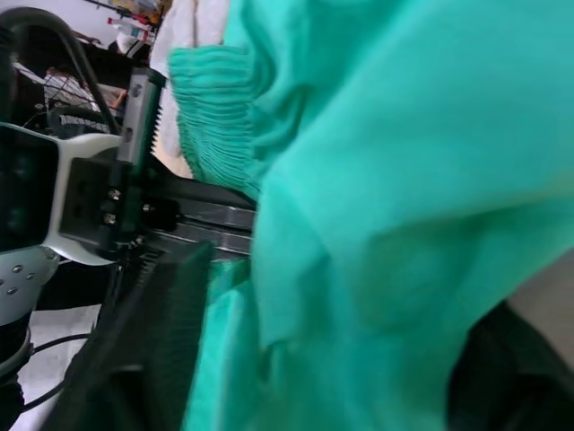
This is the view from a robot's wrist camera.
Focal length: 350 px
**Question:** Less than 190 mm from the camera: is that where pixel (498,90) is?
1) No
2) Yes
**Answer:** 2

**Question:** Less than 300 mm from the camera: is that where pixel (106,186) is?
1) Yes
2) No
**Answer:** 1

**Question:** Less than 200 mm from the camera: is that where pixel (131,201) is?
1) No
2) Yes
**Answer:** 2

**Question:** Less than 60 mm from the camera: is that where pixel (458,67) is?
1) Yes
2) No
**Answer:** 2

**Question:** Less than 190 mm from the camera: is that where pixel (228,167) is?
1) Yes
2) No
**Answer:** 1

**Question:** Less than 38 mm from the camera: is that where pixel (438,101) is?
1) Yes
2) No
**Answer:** 2

